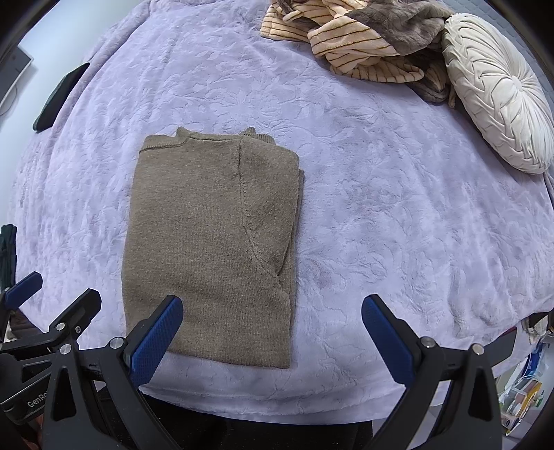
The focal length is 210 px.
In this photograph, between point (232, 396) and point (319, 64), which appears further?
point (319, 64)

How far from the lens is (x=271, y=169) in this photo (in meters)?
0.226

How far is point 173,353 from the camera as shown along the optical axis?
201 mm

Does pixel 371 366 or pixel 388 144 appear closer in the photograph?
pixel 371 366

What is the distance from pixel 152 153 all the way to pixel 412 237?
1.186 ft

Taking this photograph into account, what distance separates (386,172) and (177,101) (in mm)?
346

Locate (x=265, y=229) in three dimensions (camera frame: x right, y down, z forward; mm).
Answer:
(-7, -7, 217)

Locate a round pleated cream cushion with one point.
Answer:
(499,103)

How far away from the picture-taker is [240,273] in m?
0.210

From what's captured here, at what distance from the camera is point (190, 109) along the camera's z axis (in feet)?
0.918

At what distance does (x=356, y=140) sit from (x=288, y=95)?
0.125 meters

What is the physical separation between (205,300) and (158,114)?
30.7 centimetres

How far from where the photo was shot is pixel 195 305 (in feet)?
0.674

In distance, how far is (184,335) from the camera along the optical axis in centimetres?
19.8

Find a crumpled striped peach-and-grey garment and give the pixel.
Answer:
(350,45)

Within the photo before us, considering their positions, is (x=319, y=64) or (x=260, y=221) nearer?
(x=260, y=221)

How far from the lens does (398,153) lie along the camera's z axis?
0.811 feet

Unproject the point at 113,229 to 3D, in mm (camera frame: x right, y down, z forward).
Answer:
(-233, -9, 249)

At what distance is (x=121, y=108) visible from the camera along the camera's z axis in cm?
28.3
